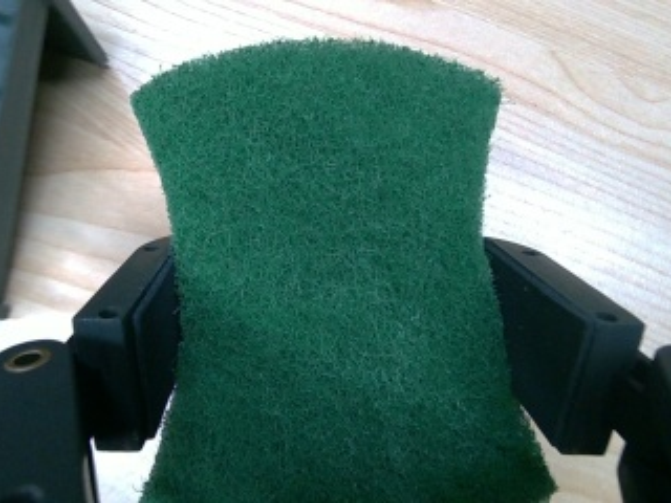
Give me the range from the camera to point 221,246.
approximately 7.9 cm

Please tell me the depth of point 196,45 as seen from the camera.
approximately 15.8 cm

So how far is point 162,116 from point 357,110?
approximately 3.6 cm

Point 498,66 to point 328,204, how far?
approximately 11.5 cm

